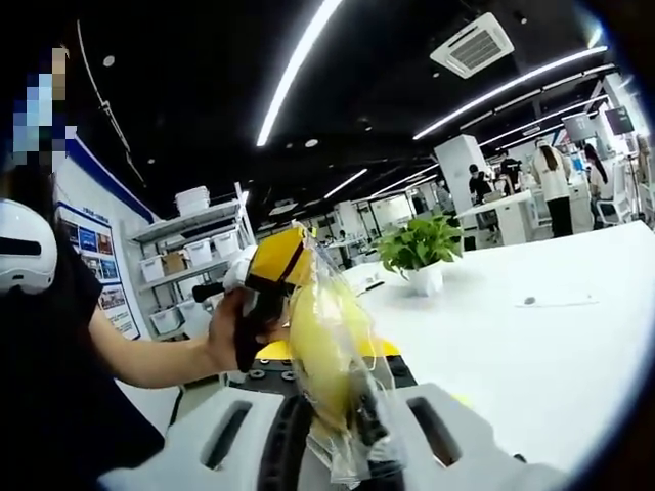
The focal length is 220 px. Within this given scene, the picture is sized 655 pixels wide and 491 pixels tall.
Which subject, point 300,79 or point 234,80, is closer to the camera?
point 234,80

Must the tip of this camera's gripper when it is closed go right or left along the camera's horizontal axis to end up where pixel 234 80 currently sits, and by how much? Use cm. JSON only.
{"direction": "left", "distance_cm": 98.9}

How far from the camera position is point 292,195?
541.2 centimetres

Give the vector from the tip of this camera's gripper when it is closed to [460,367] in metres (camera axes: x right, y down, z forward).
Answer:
(0.274, 0.221, 0.218)

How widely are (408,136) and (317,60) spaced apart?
318.7 cm

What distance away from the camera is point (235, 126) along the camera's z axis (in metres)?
2.42

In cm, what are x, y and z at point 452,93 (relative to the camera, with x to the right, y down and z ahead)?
(208.0, -248.9, 253.9)

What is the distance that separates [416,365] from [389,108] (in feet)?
11.92

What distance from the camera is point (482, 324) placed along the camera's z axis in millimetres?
446

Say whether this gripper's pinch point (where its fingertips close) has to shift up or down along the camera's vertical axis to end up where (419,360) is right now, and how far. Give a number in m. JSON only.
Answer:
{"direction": "down", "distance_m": 0.240}

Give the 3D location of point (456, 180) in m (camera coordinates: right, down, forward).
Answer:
(3.382, -1.613, 4.829)

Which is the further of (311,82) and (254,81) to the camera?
(311,82)

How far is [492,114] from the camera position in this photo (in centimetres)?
330.6

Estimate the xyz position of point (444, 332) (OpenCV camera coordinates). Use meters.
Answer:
(0.324, 0.257, 0.503)

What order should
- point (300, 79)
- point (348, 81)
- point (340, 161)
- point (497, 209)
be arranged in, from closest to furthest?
point (300, 79) → point (348, 81) → point (497, 209) → point (340, 161)

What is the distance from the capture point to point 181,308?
178.6 centimetres

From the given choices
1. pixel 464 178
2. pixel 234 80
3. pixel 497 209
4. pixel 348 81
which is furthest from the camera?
pixel 464 178

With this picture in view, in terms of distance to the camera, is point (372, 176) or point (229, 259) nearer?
point (229, 259)

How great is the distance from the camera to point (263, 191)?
479.6 cm

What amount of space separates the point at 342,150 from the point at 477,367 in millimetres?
4440

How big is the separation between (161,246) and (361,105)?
151.12 inches

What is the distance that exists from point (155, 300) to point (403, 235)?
2.88 meters

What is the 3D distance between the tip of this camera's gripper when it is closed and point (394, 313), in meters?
0.72

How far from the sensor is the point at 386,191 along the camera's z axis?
5426mm

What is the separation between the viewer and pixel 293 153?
12.357 feet

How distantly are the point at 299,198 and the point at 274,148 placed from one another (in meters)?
2.16

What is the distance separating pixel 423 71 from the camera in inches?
78.60
